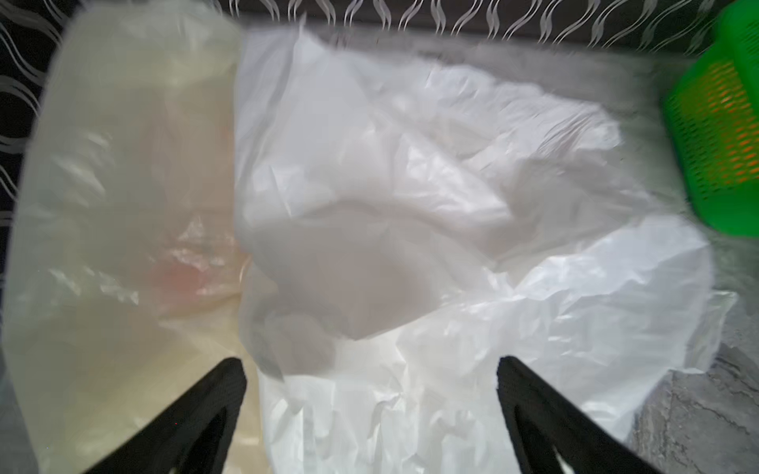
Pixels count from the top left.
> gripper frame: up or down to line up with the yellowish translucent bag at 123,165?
up
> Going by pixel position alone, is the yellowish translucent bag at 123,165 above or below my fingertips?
above
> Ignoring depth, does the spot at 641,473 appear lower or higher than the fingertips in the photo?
lower
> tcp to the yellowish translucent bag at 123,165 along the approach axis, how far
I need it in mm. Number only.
122
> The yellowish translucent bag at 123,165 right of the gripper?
no
